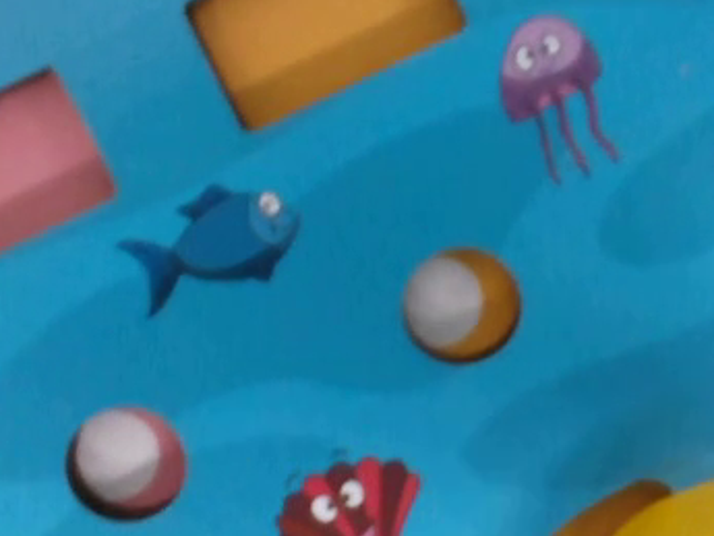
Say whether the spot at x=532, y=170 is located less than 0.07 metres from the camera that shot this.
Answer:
no
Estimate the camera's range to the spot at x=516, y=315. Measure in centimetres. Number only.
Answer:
12.9
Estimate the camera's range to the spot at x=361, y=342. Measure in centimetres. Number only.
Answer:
12.8
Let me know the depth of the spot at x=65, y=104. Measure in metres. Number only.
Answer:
0.127
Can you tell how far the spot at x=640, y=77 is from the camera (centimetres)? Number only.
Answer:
12.3
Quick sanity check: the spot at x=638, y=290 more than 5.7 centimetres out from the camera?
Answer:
yes
